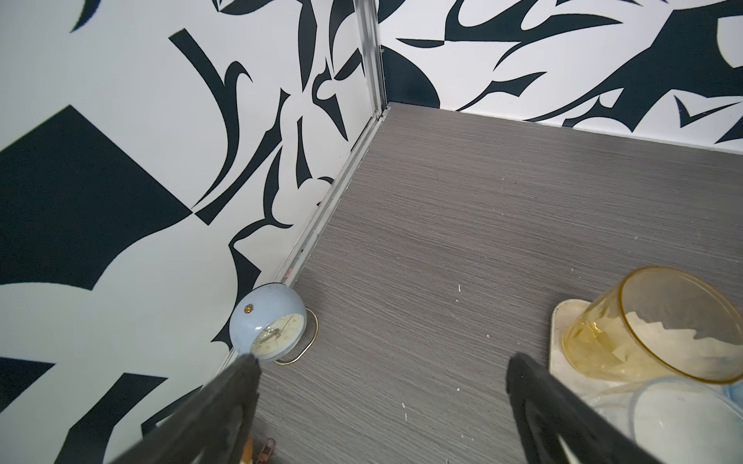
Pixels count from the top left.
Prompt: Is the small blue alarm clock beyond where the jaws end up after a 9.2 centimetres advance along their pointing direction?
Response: yes

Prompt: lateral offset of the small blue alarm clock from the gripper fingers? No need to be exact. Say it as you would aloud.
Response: twelve centimetres to the left

